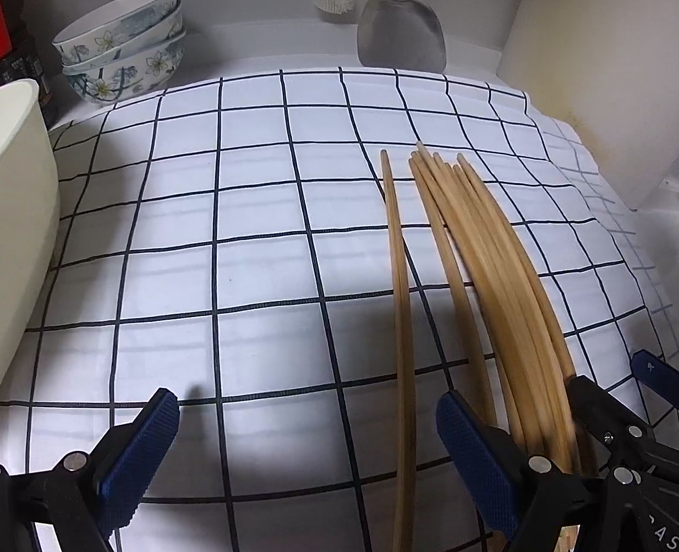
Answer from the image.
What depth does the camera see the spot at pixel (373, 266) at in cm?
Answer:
16.1 centimeters
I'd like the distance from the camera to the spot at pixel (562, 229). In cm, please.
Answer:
20.0 centimeters
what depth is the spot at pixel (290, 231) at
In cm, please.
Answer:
16.6 centimeters
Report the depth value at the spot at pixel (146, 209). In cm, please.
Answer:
16.5 centimeters
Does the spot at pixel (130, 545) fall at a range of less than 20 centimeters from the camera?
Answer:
Yes
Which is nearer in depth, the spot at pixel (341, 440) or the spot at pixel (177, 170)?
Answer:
The spot at pixel (341, 440)
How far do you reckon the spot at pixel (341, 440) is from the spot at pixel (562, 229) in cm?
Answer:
20.2 centimeters
